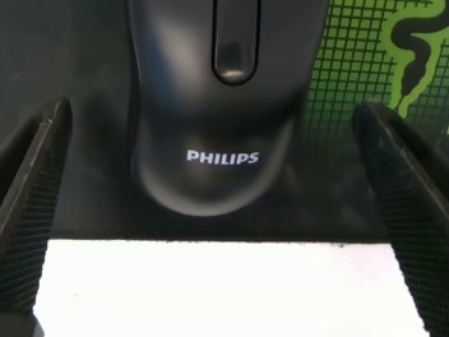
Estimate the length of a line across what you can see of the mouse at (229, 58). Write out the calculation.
True size ~ 4.7 cm
Endpoints: (133, 58), (315, 58)
Size in pixels = 315 - 133 = 182 px
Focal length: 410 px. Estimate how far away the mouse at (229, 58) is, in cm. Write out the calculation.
Distance from the camera = focal length * true size / size in pixels = 410 * 4.7 / 182 = 10.6 cm
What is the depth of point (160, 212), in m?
0.16
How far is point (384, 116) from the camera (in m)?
0.11
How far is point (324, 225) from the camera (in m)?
0.17
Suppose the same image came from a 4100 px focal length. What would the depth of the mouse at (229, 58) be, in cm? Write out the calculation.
Distance from the camera = focal length * true size / size in pixels = 4100 * 4.7 / 182 = 105.9 cm
